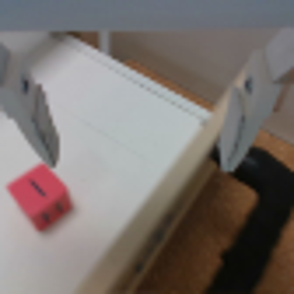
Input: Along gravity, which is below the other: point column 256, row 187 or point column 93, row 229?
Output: point column 93, row 229
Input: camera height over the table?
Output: 29.7 centimeters
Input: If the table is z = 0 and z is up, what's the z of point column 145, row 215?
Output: 6.3 centimeters
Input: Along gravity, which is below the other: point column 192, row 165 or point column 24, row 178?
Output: point column 24, row 178
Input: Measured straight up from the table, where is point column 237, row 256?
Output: 4.2 centimeters
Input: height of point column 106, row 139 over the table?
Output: 0.0 centimeters
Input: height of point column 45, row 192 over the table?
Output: 3.4 centimeters
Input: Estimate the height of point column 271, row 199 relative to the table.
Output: 4.4 centimeters
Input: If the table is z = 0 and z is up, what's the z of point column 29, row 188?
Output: 3.4 centimeters
